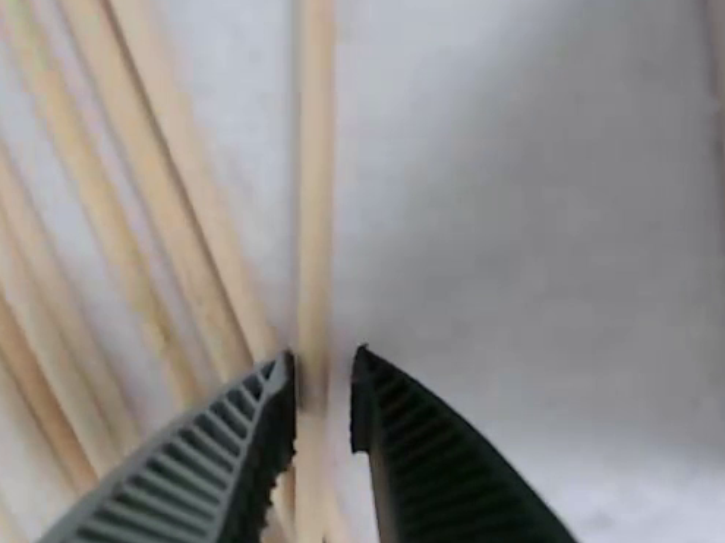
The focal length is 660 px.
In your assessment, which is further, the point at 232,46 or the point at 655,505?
the point at 655,505

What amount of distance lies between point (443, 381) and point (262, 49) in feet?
0.230

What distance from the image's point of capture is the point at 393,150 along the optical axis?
11.1cm

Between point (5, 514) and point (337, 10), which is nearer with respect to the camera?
point (337, 10)

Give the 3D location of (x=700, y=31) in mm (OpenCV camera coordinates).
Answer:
(52, -37, 106)

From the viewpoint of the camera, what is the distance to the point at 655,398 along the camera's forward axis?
0.134 meters

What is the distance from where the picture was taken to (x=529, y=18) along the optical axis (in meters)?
0.103

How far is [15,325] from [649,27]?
0.395ft

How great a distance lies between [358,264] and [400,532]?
0.151 feet

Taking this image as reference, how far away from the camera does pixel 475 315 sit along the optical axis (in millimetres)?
125

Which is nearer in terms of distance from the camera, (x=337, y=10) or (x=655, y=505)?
(x=337, y=10)

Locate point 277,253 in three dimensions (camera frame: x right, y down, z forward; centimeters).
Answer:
(-1.5, -0.3, 12.0)

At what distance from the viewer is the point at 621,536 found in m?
0.151

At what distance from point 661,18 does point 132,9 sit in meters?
0.081

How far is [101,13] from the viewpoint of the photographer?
10.0cm

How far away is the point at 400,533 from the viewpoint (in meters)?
0.093

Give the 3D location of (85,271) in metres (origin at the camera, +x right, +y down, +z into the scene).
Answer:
(-0.051, 0.000, 0.119)

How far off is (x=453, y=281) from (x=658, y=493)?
68 millimetres

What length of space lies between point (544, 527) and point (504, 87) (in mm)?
66

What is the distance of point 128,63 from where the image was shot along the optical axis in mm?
104

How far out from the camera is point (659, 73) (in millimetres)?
108
